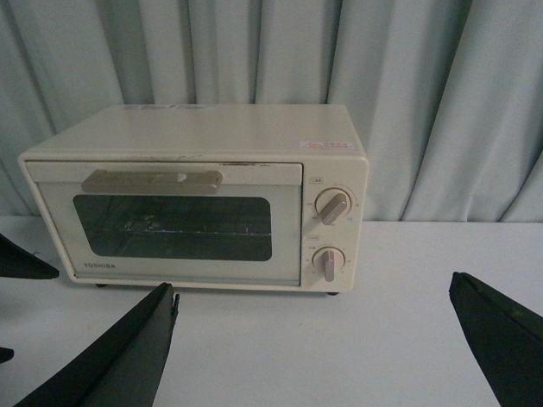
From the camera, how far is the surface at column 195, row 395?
Around 0.336 m
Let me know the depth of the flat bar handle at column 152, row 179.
Around 0.330 m
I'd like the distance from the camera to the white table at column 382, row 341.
Around 0.390 m
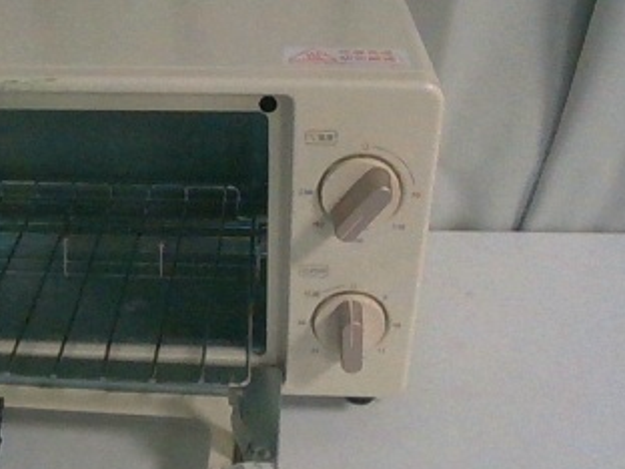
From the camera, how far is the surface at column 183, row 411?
Around 0.444 m
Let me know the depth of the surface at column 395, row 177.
Around 0.351 m
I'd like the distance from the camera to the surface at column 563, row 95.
Around 0.567 m
